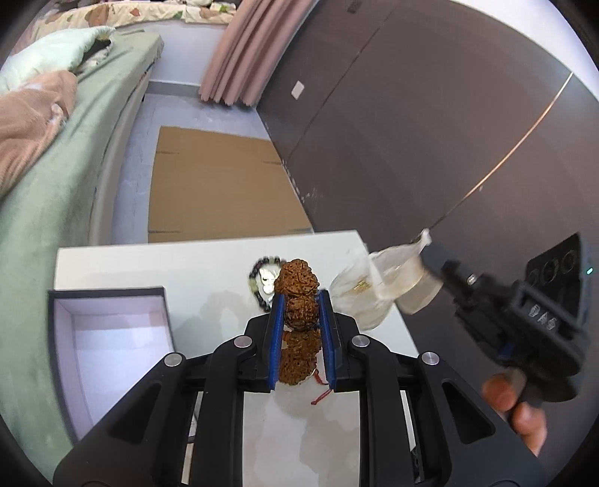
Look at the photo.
Compare the depth of the spot at (494,226) and the spot at (168,263); which is closer to the camera?
The spot at (168,263).
Tell me which of the spot at (410,155) and the spot at (431,359) is more distant from the lens.
The spot at (410,155).
Measured from the camera, is the spot at (242,142) farther than the spot at (479,153)?
Yes.
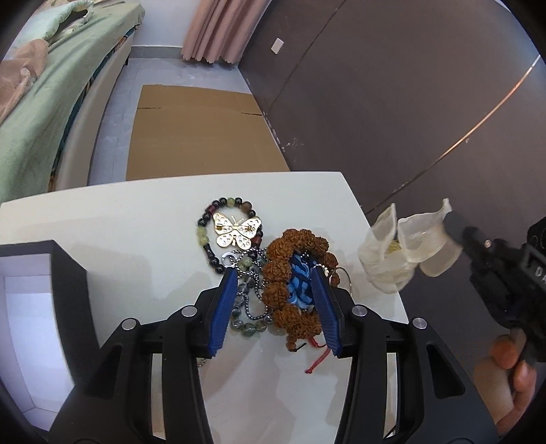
Compare the depth of the spot at (152,319) and the spot at (199,327); which is closer to the camera?
The spot at (199,327).
Tell me which of the spot at (116,212) and the spot at (453,192) is more distant from the lens.
The spot at (453,192).
Measured from the camera, is the spot at (295,359) farther than the spot at (318,76)?
No.
